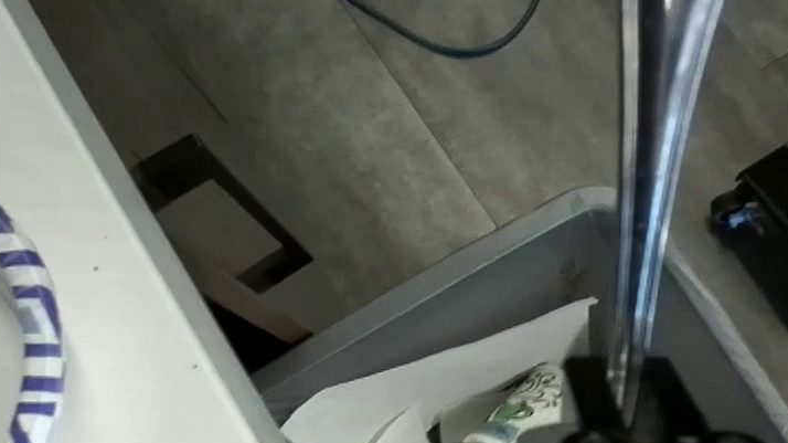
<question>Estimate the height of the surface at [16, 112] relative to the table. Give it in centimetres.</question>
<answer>0.0 cm.</answer>
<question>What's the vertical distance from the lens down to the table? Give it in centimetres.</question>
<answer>28.3 cm.</answer>
